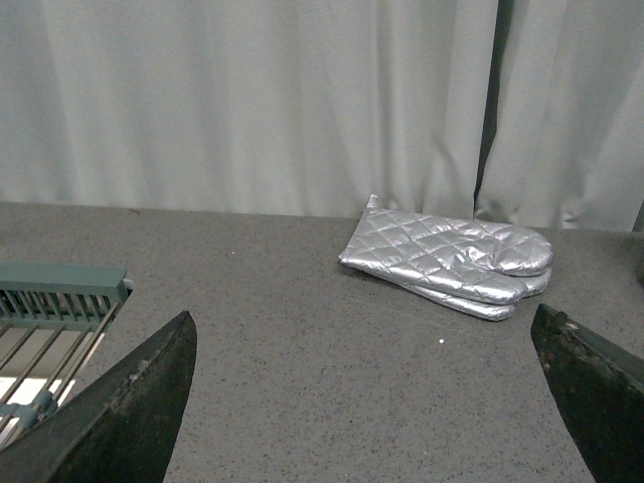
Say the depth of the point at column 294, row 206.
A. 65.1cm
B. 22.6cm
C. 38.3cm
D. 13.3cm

A

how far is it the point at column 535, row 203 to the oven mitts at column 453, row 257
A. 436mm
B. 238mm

B

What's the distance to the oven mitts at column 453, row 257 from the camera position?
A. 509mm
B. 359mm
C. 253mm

A

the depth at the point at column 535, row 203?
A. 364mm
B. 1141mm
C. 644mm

C

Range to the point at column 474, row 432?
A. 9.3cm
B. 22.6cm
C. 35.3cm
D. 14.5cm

C

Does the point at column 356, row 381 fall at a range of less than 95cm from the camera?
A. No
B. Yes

B

